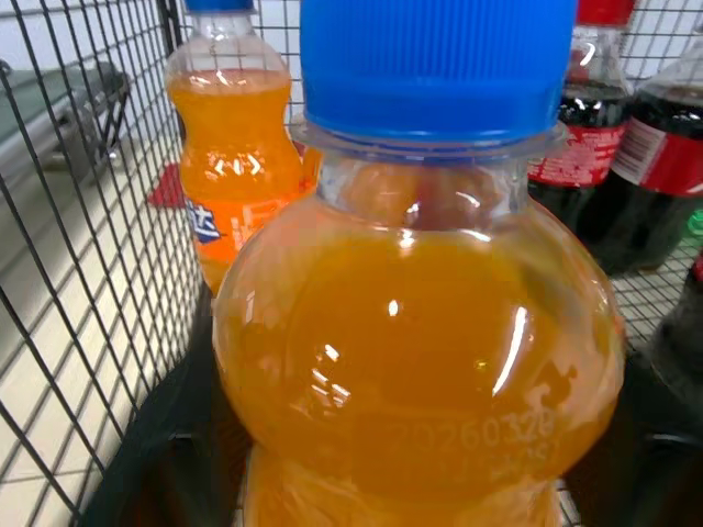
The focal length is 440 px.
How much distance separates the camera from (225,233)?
220 millimetres

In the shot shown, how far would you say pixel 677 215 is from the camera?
260mm

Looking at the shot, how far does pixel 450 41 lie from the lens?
0.185ft

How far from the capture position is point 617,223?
0.891 feet

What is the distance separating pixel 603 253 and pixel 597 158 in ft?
0.261

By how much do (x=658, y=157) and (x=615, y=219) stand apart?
4.4 centimetres

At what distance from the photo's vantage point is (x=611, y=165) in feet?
0.844

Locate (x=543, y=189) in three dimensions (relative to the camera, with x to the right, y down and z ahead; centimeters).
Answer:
(11.0, -4.3, 24.9)

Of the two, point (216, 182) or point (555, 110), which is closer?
point (555, 110)

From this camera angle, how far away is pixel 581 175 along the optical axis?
24.1 cm

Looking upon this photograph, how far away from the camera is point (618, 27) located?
0.216 meters

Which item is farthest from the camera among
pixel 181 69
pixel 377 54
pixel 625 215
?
pixel 625 215

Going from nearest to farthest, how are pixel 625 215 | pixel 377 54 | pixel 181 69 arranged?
pixel 377 54
pixel 181 69
pixel 625 215

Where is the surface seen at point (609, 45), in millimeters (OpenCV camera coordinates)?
(133, -114, 222)

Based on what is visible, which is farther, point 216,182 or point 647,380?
point 216,182

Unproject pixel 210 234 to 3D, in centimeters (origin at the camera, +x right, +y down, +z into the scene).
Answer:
(-7.3, -1.6, 22.3)

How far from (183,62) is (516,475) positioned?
206 mm

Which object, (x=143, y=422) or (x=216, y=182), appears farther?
(x=216, y=182)

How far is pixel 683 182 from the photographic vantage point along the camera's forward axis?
24.3 centimetres

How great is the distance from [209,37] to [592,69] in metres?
0.193

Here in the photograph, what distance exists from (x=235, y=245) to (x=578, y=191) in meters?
0.193

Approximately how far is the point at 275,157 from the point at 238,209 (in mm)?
31

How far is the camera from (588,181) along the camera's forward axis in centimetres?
24.3
